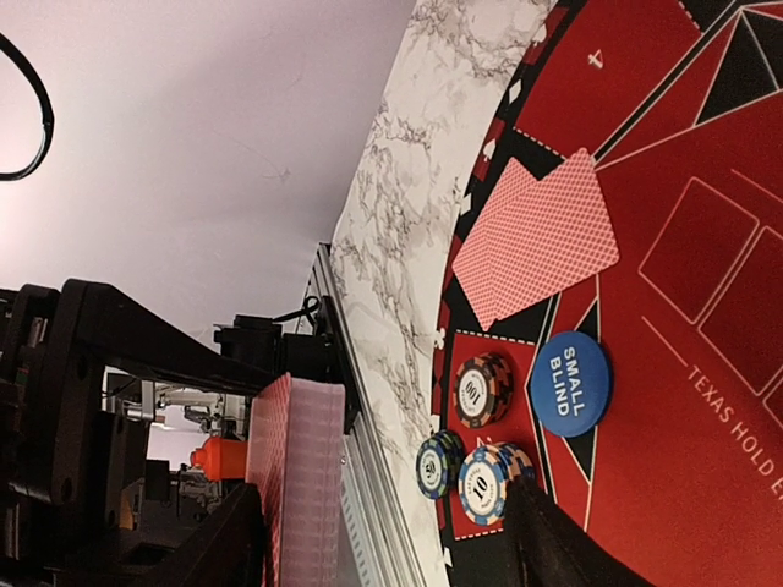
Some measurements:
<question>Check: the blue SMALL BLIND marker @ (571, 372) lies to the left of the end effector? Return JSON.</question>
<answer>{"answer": false}</answer>
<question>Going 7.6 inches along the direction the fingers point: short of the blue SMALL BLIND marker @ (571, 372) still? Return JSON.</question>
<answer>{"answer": false}</answer>
